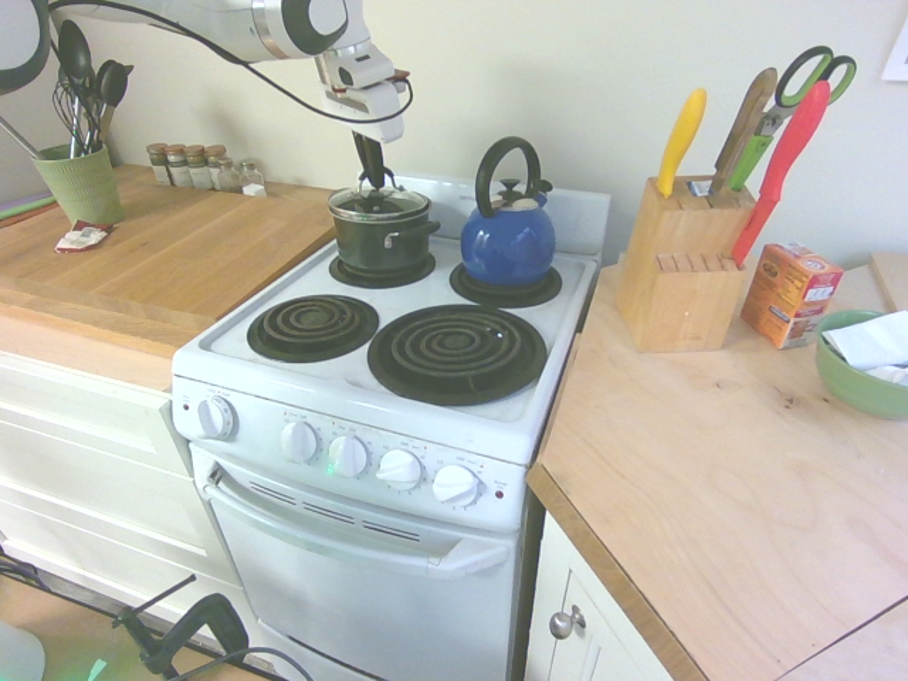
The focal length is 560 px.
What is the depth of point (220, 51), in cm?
72.4
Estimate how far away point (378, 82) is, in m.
0.756
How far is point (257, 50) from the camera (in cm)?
70.4
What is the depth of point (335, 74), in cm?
76.7
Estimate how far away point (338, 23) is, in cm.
69.5
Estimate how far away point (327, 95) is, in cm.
87.7
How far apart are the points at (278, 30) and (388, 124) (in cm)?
17.5
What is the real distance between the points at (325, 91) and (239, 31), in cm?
19.5
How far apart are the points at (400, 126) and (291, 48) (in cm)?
17.1
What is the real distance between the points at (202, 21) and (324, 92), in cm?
22.9
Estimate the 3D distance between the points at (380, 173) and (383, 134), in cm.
12.5
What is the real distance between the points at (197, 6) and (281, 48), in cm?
10.1
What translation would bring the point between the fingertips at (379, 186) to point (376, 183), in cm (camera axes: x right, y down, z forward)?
-0.3, -0.1, -1.5
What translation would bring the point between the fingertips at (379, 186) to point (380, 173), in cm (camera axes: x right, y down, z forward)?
0.5, -1.5, -2.1
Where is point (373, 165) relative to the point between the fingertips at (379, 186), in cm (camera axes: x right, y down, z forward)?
-0.4, -2.3, -3.8
